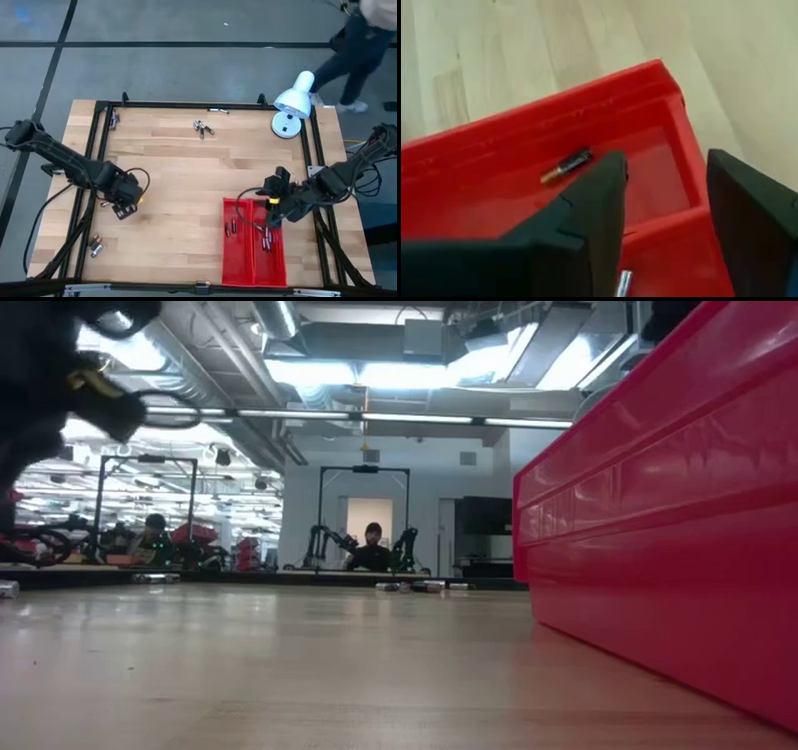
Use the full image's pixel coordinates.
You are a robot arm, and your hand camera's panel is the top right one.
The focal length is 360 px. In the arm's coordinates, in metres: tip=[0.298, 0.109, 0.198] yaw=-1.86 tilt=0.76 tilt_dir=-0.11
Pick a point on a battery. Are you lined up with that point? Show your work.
Battery: pixel (568, 165)
Spot straight below the gripper: (683, 204)
Error right in the image ≈ -0.101 m
Error up in the image ≈ 0.044 m
Image right, in the arm's axes = (cos(yaw), sin(yaw)) = (cos(-1.86), sin(-1.86)) = (-0.285, -0.958)
Image up, in the arm's axes = (-sin(yaw), cos(yaw)) = (0.958, -0.285)
Move = error right × image right + error up × image up = -0.101 × (-0.285, -0.958) + 0.044 × (0.958, -0.285) = (0.071, 0.084) m
New position = tip + move = (0.298, 0.109) + (0.071, 0.084) = (0.369, 0.193) m
Distance to move = √(0.071² + 0.084²) = 0.110 m
Lined up (within 0.02 m)? 0.110 ≥ 0.02, so no
